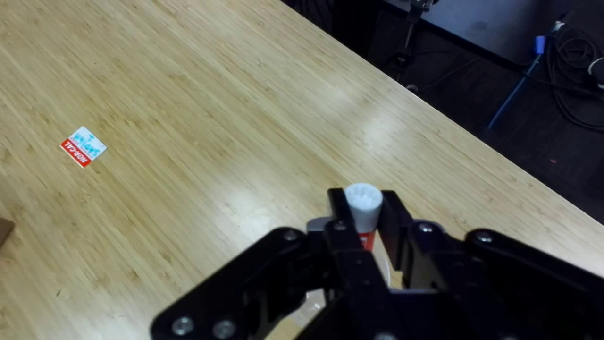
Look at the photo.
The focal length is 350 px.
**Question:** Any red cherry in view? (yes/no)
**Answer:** no

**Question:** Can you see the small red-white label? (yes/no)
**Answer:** yes

